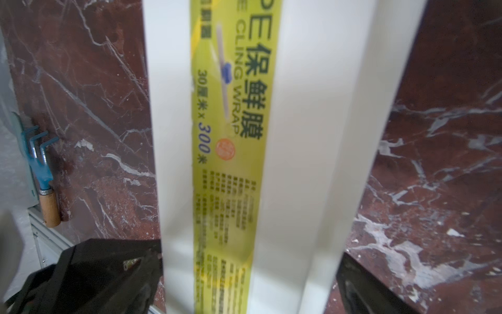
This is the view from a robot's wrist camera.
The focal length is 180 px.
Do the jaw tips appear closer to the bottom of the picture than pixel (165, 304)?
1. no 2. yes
1. no
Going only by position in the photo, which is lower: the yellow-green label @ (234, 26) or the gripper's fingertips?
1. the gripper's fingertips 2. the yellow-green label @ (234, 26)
1. the gripper's fingertips
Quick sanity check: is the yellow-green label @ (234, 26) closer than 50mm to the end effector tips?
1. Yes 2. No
2. No
